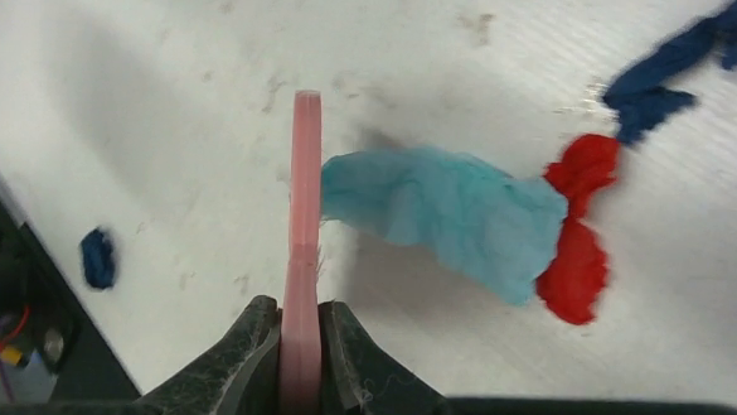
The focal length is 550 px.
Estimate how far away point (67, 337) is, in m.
0.49
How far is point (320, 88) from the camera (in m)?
0.32
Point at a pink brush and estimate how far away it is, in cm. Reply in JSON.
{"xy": [304, 204], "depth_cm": 17.2}
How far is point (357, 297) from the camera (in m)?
0.31
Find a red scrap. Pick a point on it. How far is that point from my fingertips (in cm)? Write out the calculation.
Where the fingertips would meet: pixel (298, 308), depth ≈ 14.9 cm
Red scrap: pixel (576, 236), depth ≈ 23.3 cm
Forward = object depth − fingertip depth = 23.3 − 14.9 = 8.4 cm
Right of the fingertips ≈ 11.7 cm
Down from the fingertips ≈ -2.0 cm
Total distance = √(forward² + right² + down²) = √(8.4² + 11.7² + (-2.0)²) = 14.5 cm
